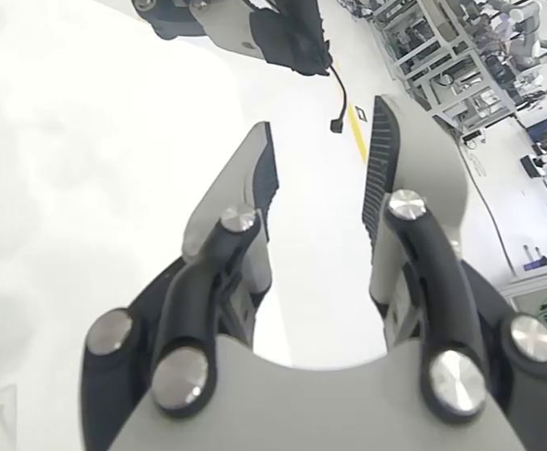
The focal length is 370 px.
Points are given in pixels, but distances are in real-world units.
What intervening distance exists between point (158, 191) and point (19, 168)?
13.5 cm

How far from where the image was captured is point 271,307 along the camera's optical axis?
0.532m

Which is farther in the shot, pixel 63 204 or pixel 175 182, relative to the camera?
pixel 175 182

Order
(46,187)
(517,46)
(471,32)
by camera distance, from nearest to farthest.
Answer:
(46,187)
(517,46)
(471,32)

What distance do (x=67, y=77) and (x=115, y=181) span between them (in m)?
0.133

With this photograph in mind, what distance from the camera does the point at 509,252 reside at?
155.59 inches

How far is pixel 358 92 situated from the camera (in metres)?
2.686

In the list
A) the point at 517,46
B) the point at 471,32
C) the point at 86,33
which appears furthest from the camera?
the point at 471,32

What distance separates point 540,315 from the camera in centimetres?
272.0

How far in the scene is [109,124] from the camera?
0.439 metres

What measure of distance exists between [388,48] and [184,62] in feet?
12.897

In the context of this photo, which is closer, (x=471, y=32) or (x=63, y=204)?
(x=63, y=204)

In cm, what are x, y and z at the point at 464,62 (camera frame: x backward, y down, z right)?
(-348.4, -178.4, 213.2)

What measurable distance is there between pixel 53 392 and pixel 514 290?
3.179 metres

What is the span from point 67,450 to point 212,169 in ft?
1.002

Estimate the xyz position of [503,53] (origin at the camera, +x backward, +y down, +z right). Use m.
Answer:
(-3.207, -1.760, 2.426)

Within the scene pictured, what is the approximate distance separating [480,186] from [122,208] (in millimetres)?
4704

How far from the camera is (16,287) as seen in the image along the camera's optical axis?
0.352m

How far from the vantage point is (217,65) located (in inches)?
23.75

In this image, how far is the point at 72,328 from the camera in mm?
374

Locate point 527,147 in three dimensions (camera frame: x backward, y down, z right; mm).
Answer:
(-6405, -1475, 5015)

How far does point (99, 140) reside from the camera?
0.427 m
